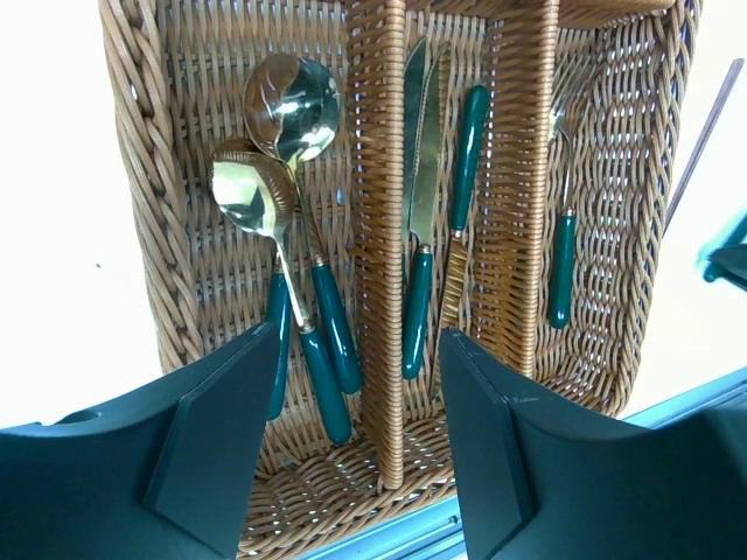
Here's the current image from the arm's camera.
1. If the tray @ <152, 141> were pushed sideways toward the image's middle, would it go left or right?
right
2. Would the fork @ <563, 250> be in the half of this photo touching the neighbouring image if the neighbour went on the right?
yes
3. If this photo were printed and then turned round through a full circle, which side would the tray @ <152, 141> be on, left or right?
left
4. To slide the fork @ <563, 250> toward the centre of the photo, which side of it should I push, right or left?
right
